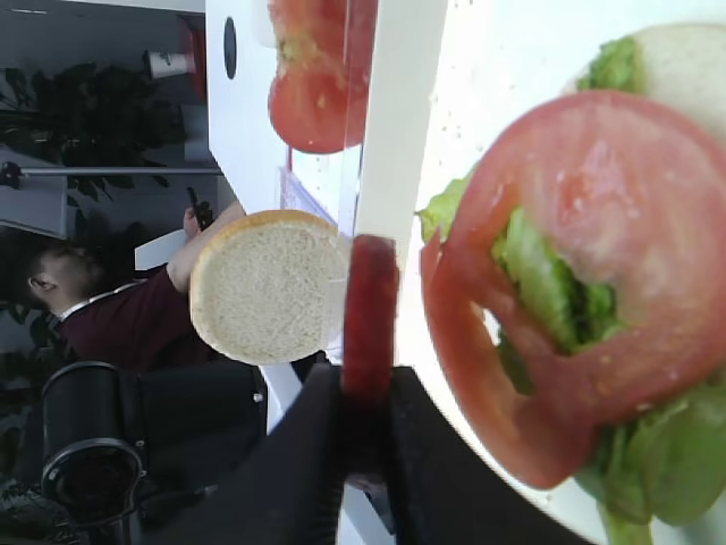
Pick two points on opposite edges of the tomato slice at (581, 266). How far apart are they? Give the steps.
Real size ≈ 6.4 cm
Opposite edges: (494, 144), (673, 394)
Apparent size = √((673 - 494)² + (394 - 144)²) = 307 px
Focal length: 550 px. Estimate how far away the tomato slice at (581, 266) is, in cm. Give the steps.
Distance = focal length × real size / apparent size = 550 × 6.4 / 307 = 11.5 cm
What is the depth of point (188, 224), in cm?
162.5
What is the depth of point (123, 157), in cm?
294.4
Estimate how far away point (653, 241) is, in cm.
10.1
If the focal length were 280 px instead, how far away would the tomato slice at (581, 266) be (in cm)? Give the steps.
Distance = focal length × real size / apparent size = 280 × 6.4 / 307 = 5.8 cm
